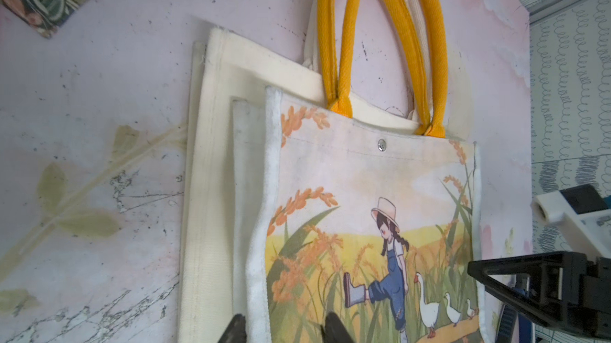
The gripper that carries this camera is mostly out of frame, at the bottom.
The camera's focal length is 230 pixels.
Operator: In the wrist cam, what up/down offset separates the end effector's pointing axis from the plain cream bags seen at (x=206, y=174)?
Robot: 0.024 m up relative to the gripper axis.
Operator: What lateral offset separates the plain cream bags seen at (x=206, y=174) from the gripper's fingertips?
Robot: About 0.058 m to the left, I think.
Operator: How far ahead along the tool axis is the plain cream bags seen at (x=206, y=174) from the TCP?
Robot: Roughly 0.097 m ahead of the tips.
